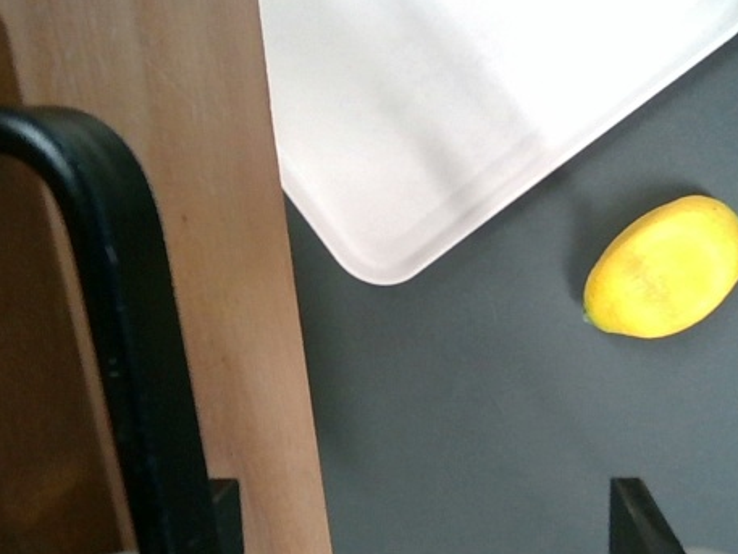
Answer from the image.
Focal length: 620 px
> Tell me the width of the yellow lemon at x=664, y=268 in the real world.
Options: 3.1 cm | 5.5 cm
5.5 cm
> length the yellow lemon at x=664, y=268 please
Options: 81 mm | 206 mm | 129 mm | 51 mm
81 mm
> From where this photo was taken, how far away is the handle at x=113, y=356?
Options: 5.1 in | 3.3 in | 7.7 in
3.3 in
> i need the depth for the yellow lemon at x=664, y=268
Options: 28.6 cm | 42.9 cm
28.6 cm
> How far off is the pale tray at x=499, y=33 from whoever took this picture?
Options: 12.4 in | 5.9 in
12.4 in
